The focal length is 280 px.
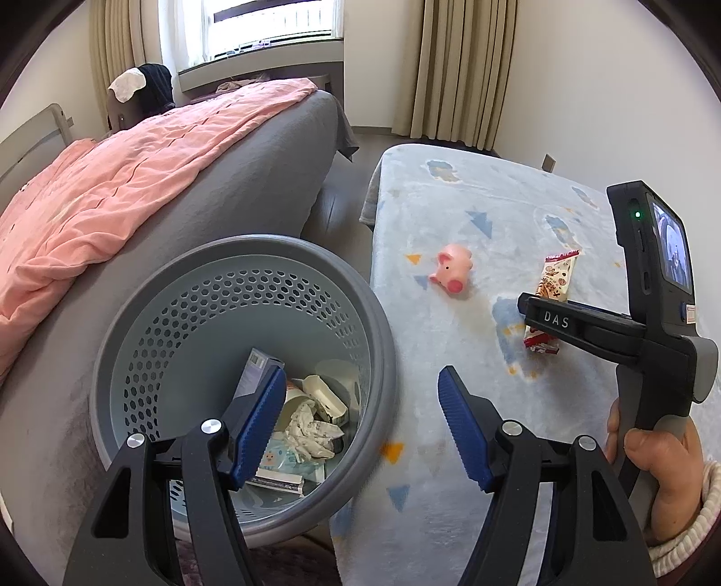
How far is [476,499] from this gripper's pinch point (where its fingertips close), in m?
0.11

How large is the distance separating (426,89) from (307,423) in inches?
72.57

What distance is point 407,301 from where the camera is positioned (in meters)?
0.23

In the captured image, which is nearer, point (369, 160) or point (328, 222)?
point (328, 222)

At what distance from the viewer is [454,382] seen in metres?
0.10

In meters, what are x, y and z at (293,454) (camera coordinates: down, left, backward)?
(0.194, 0.090, -0.322)

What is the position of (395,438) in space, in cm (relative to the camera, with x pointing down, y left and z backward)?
(8.2, -2.1, -16.0)

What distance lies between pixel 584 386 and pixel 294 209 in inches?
24.50

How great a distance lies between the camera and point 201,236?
304mm

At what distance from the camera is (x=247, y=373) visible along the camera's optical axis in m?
0.34

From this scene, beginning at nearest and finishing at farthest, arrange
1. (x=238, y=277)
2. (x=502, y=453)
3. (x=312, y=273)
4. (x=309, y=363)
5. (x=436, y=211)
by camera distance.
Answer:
(x=502, y=453)
(x=312, y=273)
(x=238, y=277)
(x=436, y=211)
(x=309, y=363)

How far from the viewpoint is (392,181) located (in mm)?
356

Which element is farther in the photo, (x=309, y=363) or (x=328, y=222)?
(x=328, y=222)

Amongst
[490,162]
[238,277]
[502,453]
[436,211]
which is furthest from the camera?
[490,162]

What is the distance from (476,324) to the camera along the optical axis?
8.46 inches

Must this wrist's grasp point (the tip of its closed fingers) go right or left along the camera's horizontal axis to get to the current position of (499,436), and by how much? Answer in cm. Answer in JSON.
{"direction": "right", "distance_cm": 4.2}

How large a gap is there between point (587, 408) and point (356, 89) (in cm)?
202.7

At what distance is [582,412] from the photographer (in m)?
0.16

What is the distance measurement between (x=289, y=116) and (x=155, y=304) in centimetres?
58.2

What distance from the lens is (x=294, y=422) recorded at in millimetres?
345

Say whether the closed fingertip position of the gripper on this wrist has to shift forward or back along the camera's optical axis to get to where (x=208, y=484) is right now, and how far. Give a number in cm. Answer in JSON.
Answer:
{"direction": "back", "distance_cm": 8.1}

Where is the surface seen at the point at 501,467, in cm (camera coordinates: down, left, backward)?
(4.5, -3.9, -6.1)

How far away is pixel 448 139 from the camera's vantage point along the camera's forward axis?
5.150 ft

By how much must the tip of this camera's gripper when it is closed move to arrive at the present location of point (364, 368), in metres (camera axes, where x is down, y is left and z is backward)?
(0.011, -0.002, -0.075)

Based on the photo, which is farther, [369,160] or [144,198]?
[369,160]

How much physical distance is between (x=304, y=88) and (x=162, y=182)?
0.70 m

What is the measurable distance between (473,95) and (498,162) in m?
1.39
